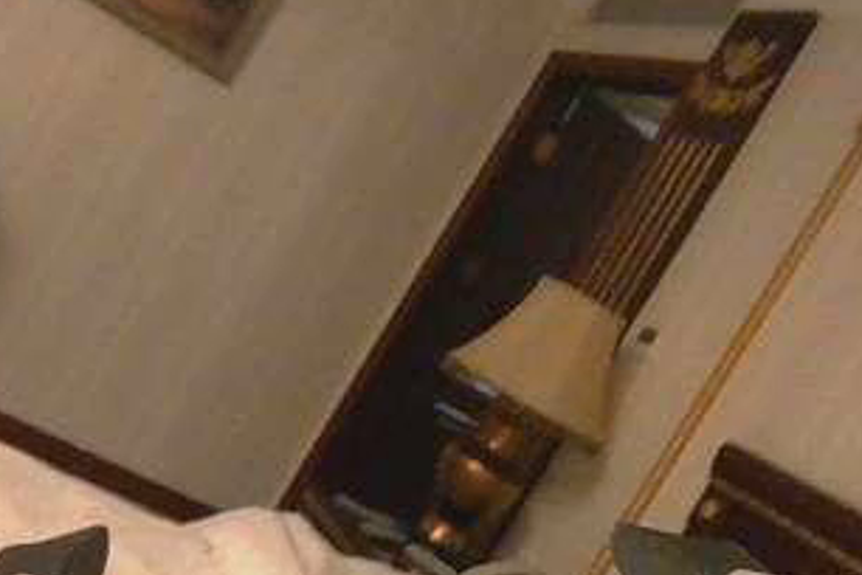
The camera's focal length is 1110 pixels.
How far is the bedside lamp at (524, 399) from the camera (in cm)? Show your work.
True size ≈ 57.7 cm
Edges: (437, 482), (615, 313)
Apparent size = √((615 − 437)² + (482 − 313)²) = 245 px
Distance from the camera = focal length × true size / apparent size = 1110 × 57.7 / 245 = 261.4 cm
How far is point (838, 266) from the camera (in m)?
2.346
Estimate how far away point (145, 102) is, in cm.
342.9
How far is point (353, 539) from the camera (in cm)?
253.4
